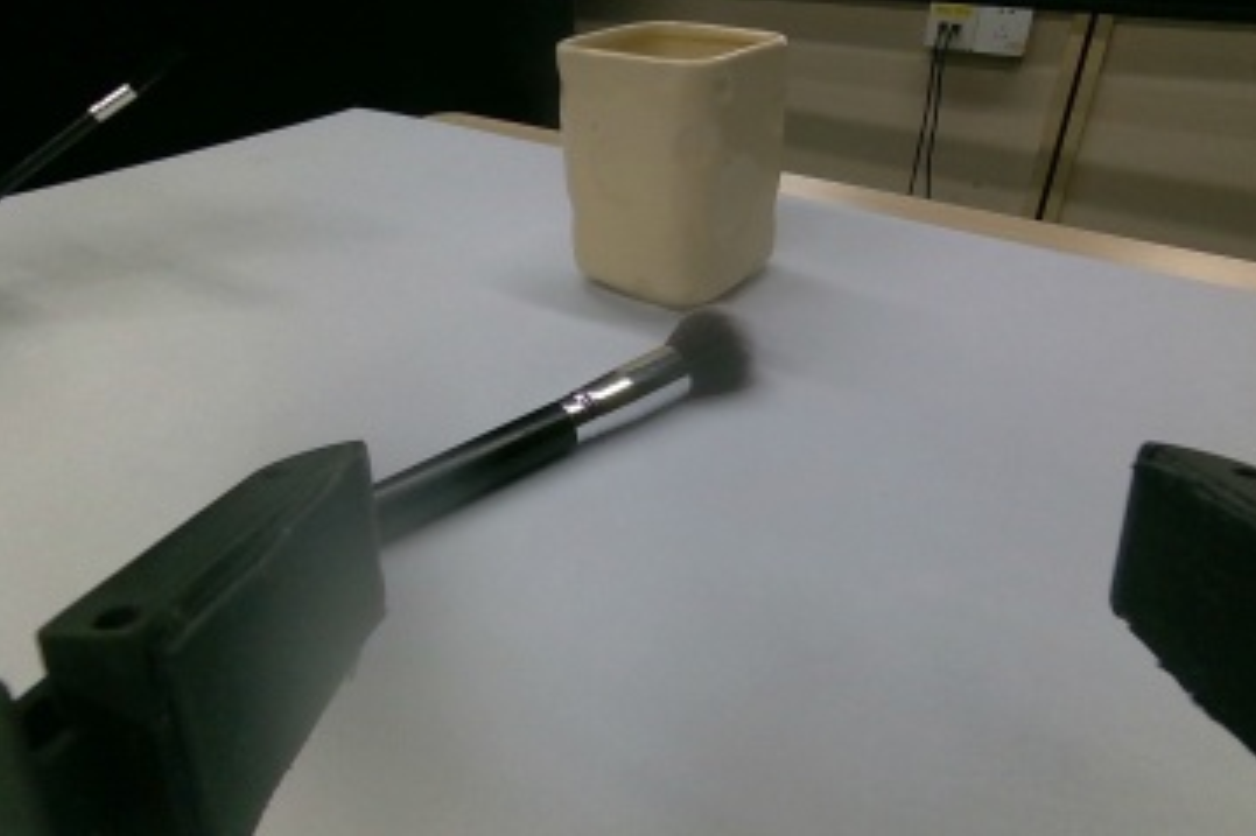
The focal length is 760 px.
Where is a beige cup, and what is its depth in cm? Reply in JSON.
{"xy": [669, 85], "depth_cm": 28.9}
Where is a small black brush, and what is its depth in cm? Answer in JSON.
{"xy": [697, 365], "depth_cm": 28.4}
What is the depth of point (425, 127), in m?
0.620
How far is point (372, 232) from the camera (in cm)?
43.4
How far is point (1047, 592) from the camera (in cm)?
21.2
